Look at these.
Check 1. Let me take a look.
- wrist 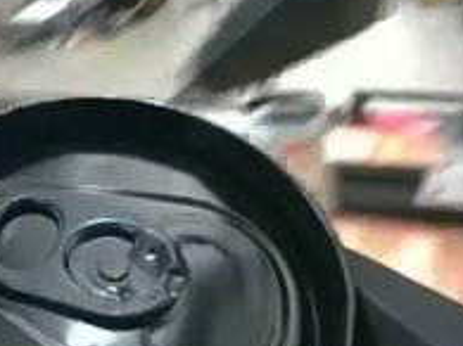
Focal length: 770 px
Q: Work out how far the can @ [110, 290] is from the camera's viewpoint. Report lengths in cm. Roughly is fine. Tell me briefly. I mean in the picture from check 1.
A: The camera is separated from the can @ [110, 290] by 8 cm.
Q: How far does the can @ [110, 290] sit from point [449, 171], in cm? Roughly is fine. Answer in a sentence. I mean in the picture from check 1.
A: Measured in 3D, the distance from point [449, 171] to the can @ [110, 290] is 68 cm.
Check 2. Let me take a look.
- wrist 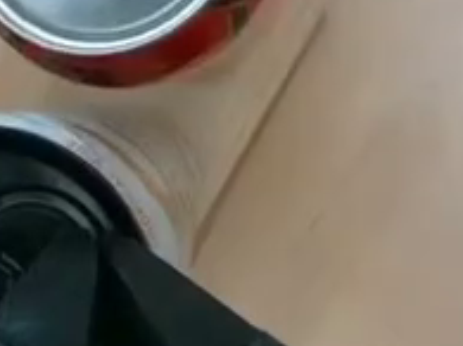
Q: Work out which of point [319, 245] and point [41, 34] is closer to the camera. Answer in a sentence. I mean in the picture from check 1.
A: Of point [41, 34] and point [319, 245], the one nearer the lens is point [319, 245].
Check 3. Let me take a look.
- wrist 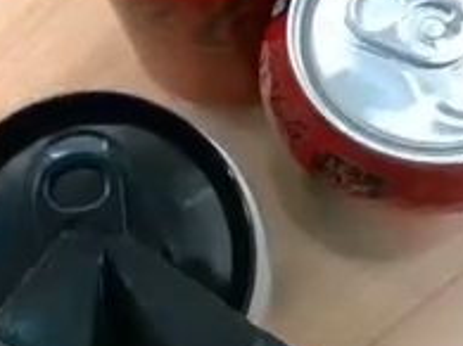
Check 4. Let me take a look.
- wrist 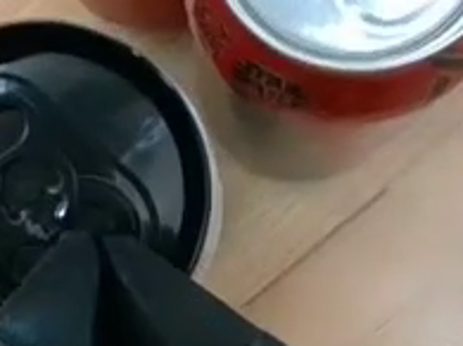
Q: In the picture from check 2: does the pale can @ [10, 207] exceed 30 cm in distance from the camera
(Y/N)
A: N
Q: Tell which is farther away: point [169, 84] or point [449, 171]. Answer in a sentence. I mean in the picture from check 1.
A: Comparing point [449, 171] and point [169, 84], the more distant object is point [169, 84].
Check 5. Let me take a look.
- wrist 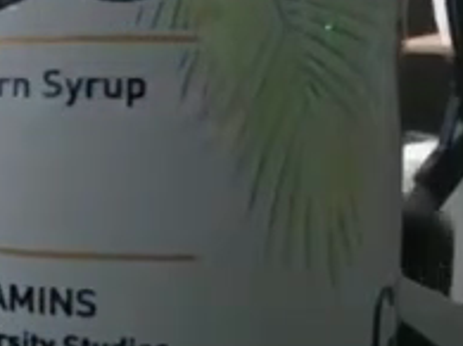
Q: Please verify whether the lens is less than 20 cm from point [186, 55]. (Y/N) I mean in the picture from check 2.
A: Y
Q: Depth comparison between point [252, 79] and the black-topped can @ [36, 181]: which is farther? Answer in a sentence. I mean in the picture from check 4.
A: As for point [252, 79] and the black-topped can @ [36, 181], the farther away is point [252, 79].
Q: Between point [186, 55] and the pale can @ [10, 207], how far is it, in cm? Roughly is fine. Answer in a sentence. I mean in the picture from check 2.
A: A straight line from the pale can @ [10, 207] to point [186, 55] would be 5 cm long.
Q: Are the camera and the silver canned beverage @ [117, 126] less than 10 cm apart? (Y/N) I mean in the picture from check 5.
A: Y
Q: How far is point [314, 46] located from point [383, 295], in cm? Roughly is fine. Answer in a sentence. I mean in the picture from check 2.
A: The actual distance between point [314, 46] and point [383, 295] is close to 10 cm.
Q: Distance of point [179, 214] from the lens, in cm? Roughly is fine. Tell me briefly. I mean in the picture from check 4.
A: The range from the camera to point [179, 214] is 13 cm.
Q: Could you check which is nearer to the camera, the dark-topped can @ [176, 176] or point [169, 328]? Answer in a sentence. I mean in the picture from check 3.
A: Comparing the dark-topped can @ [176, 176] and point [169, 328], the smaller distance from the camera belongs to point [169, 328].
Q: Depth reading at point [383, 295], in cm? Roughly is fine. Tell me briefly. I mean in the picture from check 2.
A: Looking through the camera, point [383, 295] is about 31 cm away.
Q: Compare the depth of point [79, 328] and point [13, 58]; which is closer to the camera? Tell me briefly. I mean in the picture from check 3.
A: Depth-wise, of point [79, 328] and point [13, 58], the nearer is point [79, 328].
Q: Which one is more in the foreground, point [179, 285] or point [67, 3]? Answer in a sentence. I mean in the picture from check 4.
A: Point [179, 285] and point [67, 3] differ in depth, and the closer of them is point [179, 285].
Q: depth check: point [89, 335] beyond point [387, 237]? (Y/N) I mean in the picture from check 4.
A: N
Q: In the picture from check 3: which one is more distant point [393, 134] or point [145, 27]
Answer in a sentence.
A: Of point [393, 134] and point [145, 27], the more distant from the viewpoint is point [145, 27].
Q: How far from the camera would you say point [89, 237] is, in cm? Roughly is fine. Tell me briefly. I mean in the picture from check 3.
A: The camera sees point [89, 237] at a depth of 10 cm.
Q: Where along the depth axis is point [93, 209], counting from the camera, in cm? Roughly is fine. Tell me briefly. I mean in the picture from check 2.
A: The camera is separated from point [93, 209] by 12 cm.
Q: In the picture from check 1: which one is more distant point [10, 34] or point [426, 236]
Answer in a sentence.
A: Of point [10, 34] and point [426, 236], the one farther from the camera is point [10, 34].
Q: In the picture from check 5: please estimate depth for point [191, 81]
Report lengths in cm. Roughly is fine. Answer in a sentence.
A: From where the picture was taken, point [191, 81] is about 6 cm away.
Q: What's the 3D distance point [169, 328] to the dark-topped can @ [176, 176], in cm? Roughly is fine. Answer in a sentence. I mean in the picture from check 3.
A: The segment joining point [169, 328] and the dark-topped can @ [176, 176] has a length of 5 cm.
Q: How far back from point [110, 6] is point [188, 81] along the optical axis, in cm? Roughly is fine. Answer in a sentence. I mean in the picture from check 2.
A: Behind point [110, 6], at a greater camera distance, sits point [188, 81], by 12 cm.
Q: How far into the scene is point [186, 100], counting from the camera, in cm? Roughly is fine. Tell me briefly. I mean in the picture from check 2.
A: The distance between the lens and point [186, 100] is 26 cm.
